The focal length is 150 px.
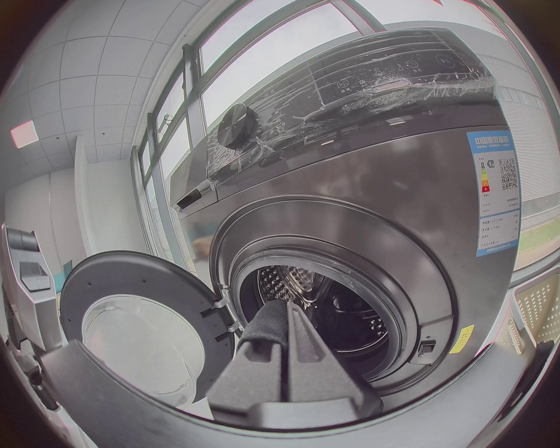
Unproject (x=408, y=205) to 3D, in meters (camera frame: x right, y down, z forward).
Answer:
(0.109, -0.015, 0.105)

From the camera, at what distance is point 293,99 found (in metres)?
0.128

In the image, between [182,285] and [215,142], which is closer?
[215,142]

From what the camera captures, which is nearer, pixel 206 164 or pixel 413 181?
pixel 413 181

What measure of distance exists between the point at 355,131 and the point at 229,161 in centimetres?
15.4

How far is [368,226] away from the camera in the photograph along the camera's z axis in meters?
0.131

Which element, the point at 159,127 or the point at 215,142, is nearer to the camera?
the point at 215,142

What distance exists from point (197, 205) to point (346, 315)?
1.505ft

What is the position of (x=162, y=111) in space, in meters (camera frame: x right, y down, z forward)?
(-1.822, -1.738, 1.621)

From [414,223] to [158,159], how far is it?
121.35 inches

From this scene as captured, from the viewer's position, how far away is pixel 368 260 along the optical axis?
0.469 feet

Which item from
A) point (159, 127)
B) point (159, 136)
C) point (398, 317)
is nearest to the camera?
point (398, 317)

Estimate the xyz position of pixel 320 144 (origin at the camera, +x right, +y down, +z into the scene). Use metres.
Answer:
(0.037, -0.074, 0.129)

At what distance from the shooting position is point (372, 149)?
0.355 ft

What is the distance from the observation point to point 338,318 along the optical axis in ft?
1.161

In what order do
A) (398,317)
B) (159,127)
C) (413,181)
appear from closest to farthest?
(413,181) → (398,317) → (159,127)

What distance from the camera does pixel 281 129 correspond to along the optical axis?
0.459 feet

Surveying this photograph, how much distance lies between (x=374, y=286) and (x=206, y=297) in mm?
314

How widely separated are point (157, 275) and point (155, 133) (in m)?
3.006

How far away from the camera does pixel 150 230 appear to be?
8.574 feet

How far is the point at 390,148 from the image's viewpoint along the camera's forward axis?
3.97 inches

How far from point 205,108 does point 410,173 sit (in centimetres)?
172.5

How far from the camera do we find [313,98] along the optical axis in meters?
0.117
